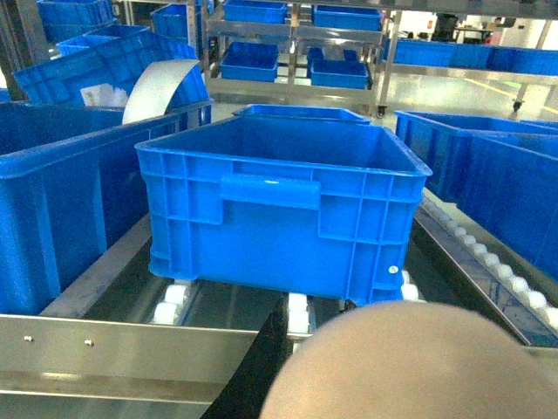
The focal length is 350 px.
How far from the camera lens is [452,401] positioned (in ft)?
0.197

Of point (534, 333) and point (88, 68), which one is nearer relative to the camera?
point (534, 333)

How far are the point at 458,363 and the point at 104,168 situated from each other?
1.483 feet

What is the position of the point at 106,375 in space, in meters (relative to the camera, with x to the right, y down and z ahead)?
(-0.189, 0.165, 0.366)

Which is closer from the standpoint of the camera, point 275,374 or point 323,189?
point 275,374

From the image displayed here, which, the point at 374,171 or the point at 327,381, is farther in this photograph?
the point at 374,171

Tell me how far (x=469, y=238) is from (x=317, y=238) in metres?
0.348

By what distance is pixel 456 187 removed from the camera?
2.557 feet

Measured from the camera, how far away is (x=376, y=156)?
2.296 ft

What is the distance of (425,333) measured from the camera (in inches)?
2.81

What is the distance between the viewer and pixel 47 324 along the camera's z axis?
324mm

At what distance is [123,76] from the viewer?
75.7 cm

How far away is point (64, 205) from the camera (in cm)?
36.2

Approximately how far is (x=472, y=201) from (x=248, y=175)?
1.855 ft

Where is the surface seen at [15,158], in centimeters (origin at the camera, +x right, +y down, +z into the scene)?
(-22.5, -5.0, 28.8)

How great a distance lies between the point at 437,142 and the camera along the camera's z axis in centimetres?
83.4

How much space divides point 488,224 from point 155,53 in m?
0.782
